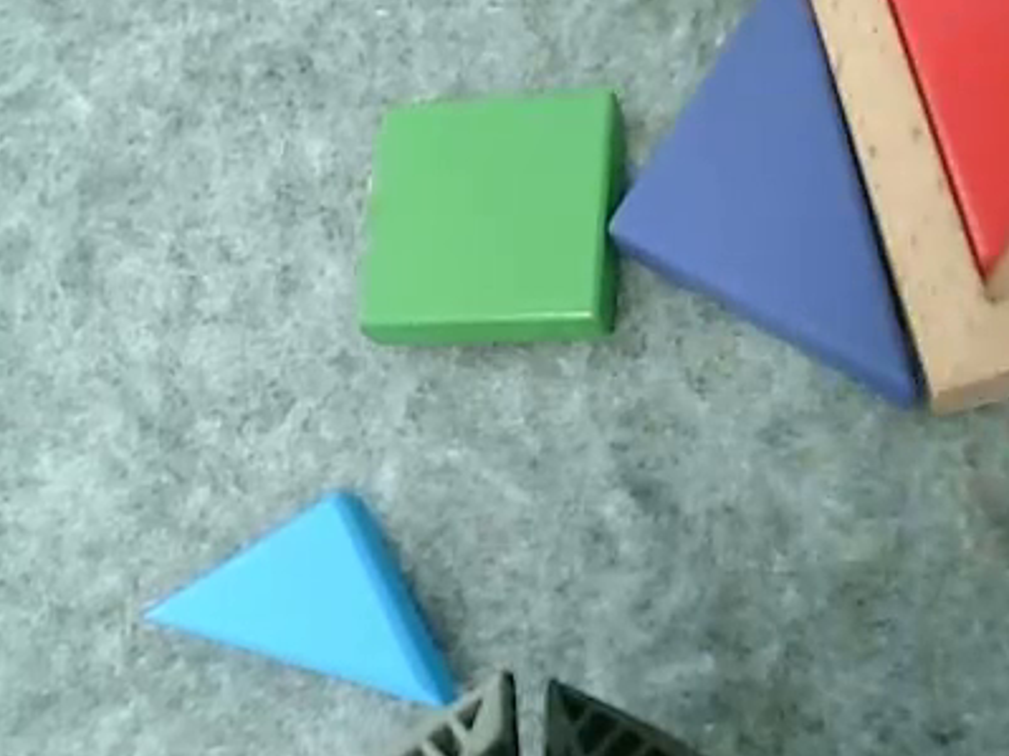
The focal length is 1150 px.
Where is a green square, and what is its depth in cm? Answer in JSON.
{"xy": [489, 216], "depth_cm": 16.2}
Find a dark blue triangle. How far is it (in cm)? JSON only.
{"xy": [775, 185], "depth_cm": 15.5}
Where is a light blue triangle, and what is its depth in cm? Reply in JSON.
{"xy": [309, 600], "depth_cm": 16.3}
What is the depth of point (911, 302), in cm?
14.8
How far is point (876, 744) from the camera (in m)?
0.15
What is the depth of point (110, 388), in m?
0.18
